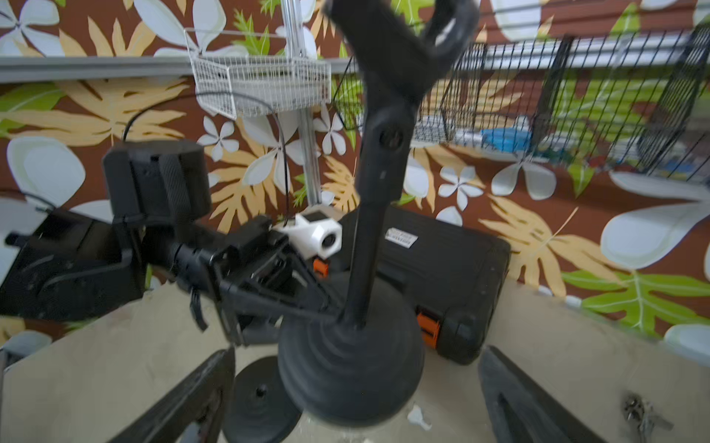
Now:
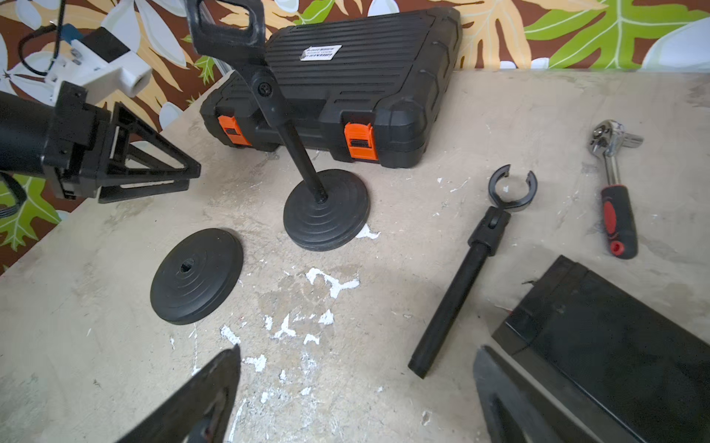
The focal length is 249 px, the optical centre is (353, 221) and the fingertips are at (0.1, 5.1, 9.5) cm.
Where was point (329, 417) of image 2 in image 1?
out of view
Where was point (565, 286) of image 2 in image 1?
out of view
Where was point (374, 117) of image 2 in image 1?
[443, 320]
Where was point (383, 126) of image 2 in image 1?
[449, 331]
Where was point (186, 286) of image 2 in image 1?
[255, 415]
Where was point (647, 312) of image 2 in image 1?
out of view
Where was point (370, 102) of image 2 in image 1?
[441, 304]
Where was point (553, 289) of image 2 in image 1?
out of view
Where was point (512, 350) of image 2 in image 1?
out of view
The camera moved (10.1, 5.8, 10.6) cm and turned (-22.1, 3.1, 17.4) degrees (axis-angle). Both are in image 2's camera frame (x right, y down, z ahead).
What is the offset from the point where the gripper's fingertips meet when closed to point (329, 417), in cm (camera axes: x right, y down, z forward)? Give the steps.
Same point in image 1: out of view, so can't triangulate
Depth ≈ 20.3 cm
Right of the camera ≈ -2.0 cm
Down from the camera ≈ 14.9 cm
Offset = (right, down, depth) − fingertips = (-2.0, 14.9, 20.3) − (0.1, 5.1, 9.5) = (-2.1, 9.8, 10.8) cm
Is that point where the fingertips would close? no
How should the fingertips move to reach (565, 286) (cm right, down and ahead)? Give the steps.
Same point in image 1: out of view, so can't triangulate
Depth ≈ 17.0 cm
Right of the camera ≈ 14.5 cm
Down from the camera ≈ 4.2 cm
Offset = (right, down, depth) − fingertips = (14.5, 4.2, 17.0) − (0.1, 5.1, 9.5) = (14.4, -0.9, 7.5) cm
Is that point where the fingertips would close? no
